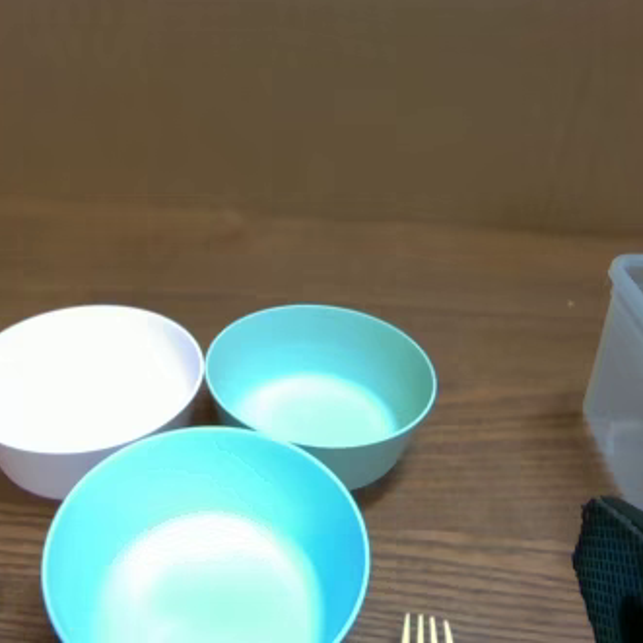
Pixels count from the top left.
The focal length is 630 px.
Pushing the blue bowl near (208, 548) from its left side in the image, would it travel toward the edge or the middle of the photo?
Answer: the middle
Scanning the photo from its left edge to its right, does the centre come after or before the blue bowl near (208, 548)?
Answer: after
